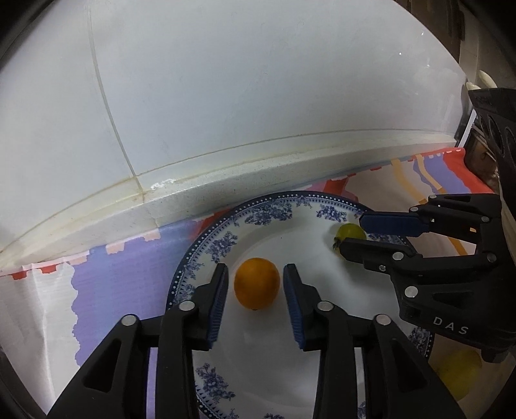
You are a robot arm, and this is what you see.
Check which of the round orange fruit and the white blue-patterned plate is farther from the camera.
a: the white blue-patterned plate b: the round orange fruit
a
How wide does the hand have to open to take the round orange fruit?
a: 27 mm b: 16 mm
a
How far apart, point to point, are the white blue-patterned plate at [206, 238] and the round orange fruit at [257, 283]?
a: 25 mm b: 35 mm c: 72 mm d: 51 mm
c
